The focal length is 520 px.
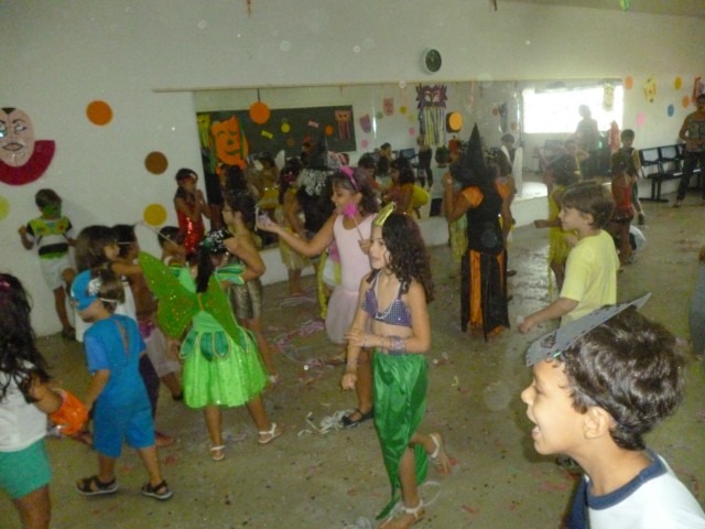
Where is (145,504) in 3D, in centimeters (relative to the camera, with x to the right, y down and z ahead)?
(-113, 132, 286)

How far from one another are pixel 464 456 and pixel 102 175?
4845 millimetres

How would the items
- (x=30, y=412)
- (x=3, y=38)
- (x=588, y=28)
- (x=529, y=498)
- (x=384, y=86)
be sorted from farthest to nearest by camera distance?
1. (x=588, y=28)
2. (x=384, y=86)
3. (x=3, y=38)
4. (x=529, y=498)
5. (x=30, y=412)

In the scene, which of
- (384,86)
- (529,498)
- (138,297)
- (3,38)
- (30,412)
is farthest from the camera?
(384,86)

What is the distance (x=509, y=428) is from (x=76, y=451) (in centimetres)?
283

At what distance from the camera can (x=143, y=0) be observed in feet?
18.6

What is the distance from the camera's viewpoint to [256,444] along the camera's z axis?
10.9 ft

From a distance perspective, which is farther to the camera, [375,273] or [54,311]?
[54,311]

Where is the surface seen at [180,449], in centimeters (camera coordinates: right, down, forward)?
(-112, 119, 337)

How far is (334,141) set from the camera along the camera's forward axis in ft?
24.1

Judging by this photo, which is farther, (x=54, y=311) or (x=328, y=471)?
(x=54, y=311)

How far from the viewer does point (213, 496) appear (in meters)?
2.88

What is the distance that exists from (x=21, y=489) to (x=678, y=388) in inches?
91.4

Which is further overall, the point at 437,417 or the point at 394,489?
the point at 437,417

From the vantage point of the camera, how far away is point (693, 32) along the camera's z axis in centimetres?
1181

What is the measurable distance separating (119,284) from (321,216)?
3.15 metres

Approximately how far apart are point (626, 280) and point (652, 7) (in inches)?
283

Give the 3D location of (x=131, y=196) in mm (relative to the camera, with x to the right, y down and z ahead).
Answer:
(-2534, -777, 5969)

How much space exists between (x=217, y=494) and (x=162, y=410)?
1.21 m

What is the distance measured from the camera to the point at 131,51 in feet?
18.7

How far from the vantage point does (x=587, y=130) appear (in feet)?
27.9

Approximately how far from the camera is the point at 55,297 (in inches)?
217

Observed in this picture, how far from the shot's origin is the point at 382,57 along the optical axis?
7.41m
